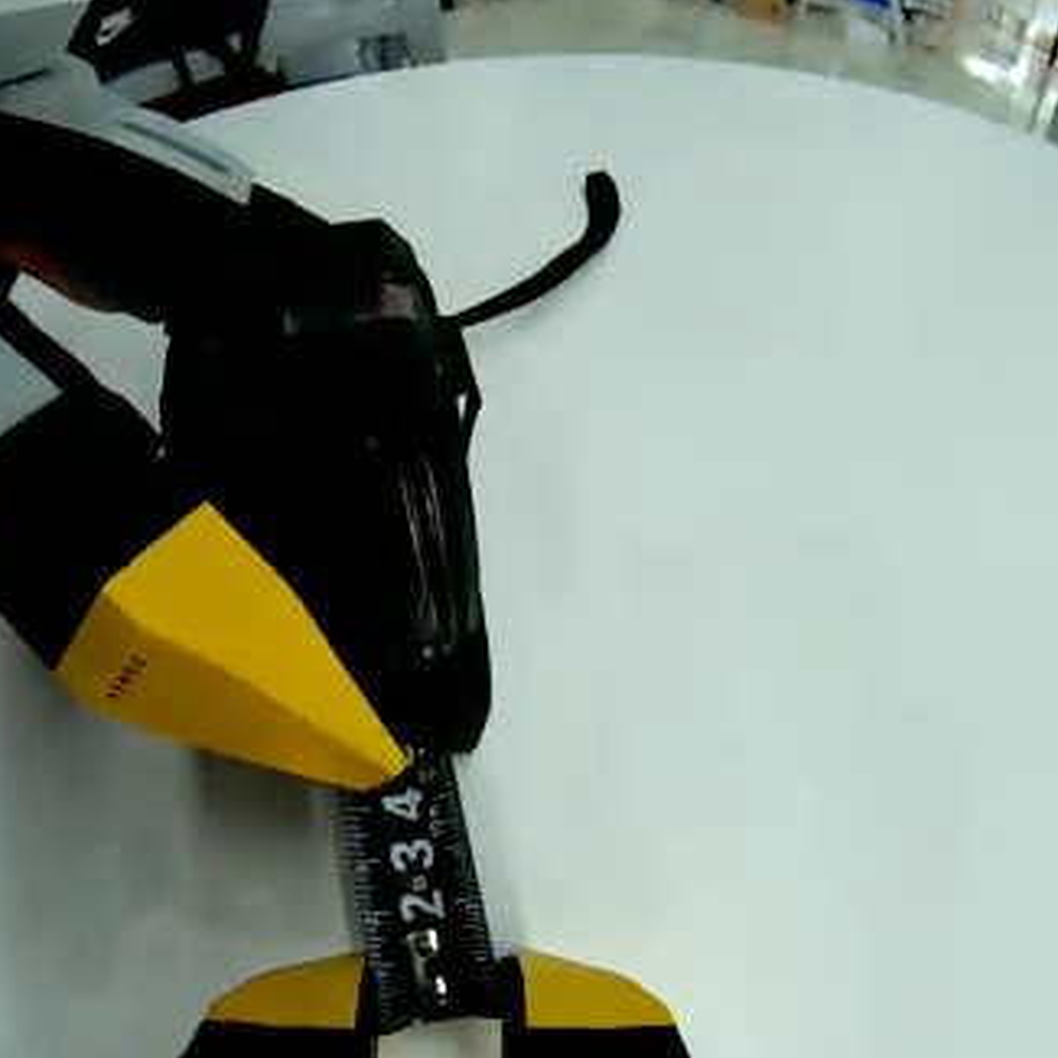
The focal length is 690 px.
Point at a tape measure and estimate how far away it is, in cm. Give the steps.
Location: (402, 828)
Edge pixels: (355, 900), (477, 877)
Apparent span = sqrt((477 - 355)**2 + (900 - 877)**2) = 124 px
Physical span ~ 2.1 cm
Distance = focal length * physical span / apparent span = 690 * 2.1 / 124 = 11.7 cm
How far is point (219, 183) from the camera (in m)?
0.13
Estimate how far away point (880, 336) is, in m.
0.20
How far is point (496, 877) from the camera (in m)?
0.14
